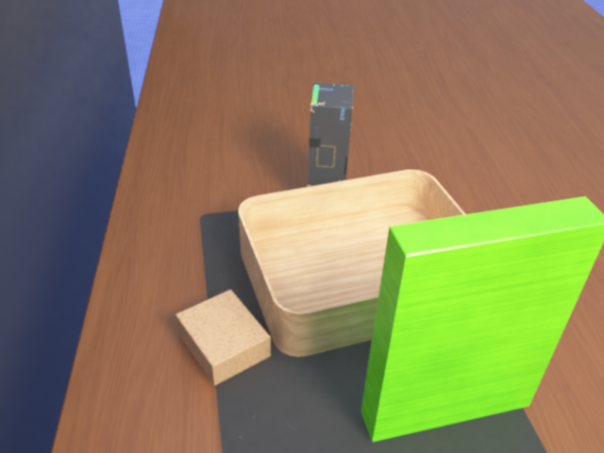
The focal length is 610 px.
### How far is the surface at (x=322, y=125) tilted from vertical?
0 deg

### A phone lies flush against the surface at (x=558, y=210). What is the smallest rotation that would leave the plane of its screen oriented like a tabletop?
0 deg

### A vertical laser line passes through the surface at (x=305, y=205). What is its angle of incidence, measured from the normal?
90 deg

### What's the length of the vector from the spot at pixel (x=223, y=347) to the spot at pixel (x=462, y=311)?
236 millimeters

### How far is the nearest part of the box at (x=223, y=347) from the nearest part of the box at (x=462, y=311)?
106 millimeters

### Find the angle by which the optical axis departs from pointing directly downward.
50 deg

